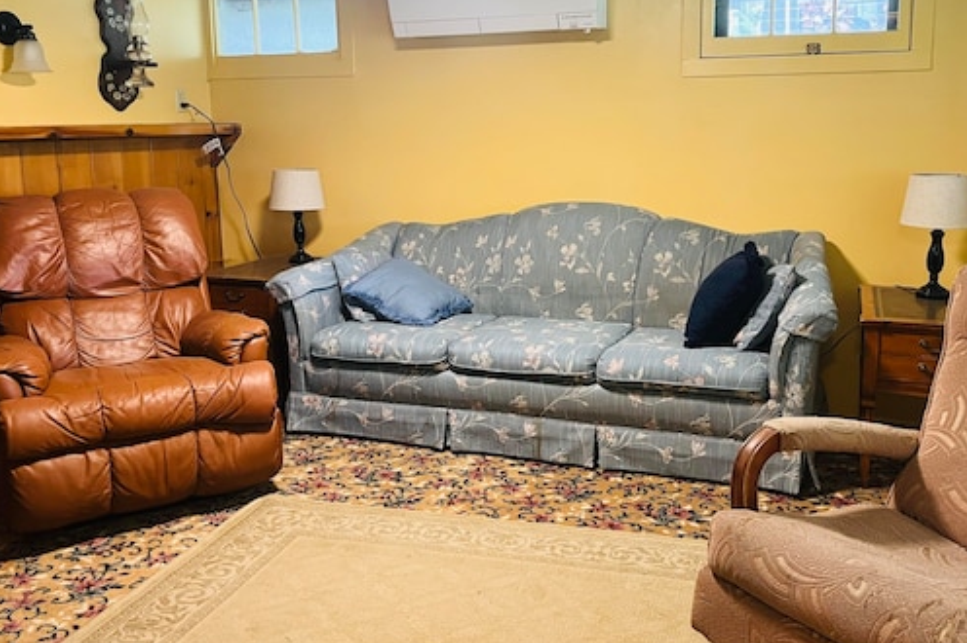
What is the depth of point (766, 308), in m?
3.57
